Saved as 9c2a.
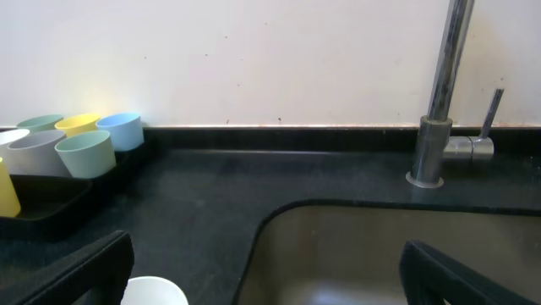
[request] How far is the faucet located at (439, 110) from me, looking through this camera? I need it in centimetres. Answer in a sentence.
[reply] It's about 35.0 cm away.
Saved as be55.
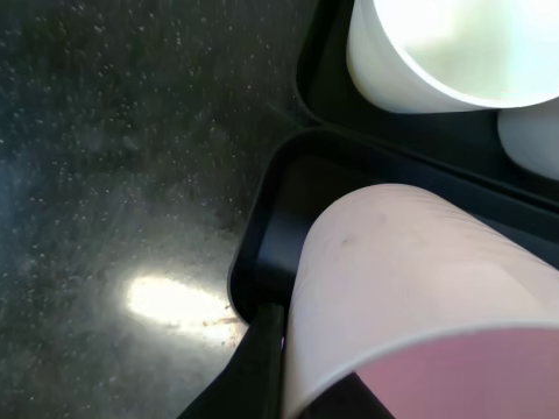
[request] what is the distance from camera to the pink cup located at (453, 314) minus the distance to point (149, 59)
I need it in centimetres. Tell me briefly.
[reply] About -12.7 cm.
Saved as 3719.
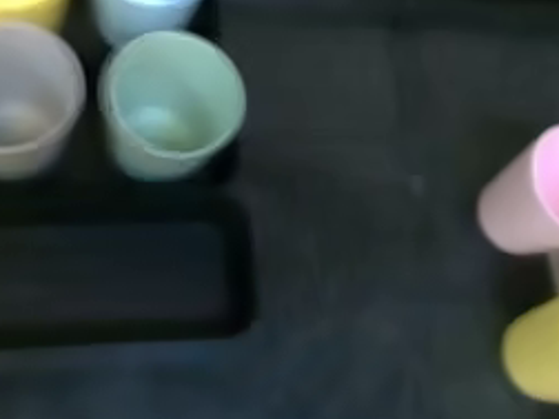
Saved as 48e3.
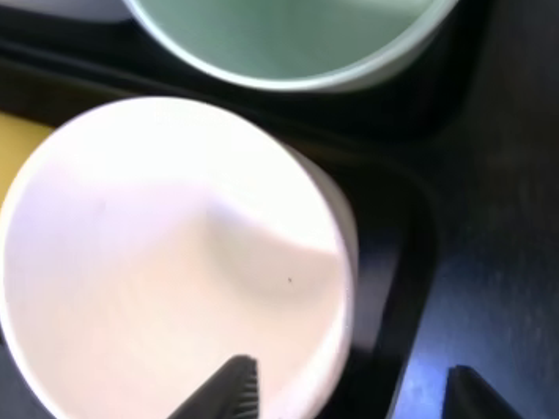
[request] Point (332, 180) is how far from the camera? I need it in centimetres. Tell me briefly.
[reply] 18.2 cm.
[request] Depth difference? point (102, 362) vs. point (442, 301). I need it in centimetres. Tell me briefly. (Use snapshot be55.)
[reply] 12.9 cm more distance.
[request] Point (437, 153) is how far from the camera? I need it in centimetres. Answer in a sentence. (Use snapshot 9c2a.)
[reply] I'd estimate 36.3 cm.
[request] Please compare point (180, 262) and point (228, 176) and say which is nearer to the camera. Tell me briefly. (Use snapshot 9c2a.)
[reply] Point (180, 262).
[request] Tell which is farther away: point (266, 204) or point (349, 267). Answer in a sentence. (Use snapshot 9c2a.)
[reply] Point (266, 204) is farther.
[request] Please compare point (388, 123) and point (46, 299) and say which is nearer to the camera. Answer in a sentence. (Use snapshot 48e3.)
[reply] Pretty sure it's point (46, 299).
